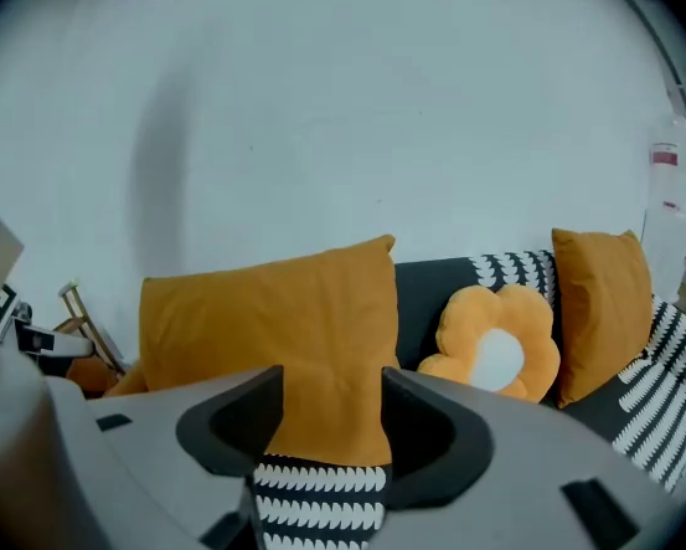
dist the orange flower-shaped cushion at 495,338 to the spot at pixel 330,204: 15.0 inches
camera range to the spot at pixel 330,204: 13.3 inches
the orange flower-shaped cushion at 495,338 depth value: 10.5 inches
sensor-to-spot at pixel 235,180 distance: 12.6 inches
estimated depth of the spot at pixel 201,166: 12.0 inches
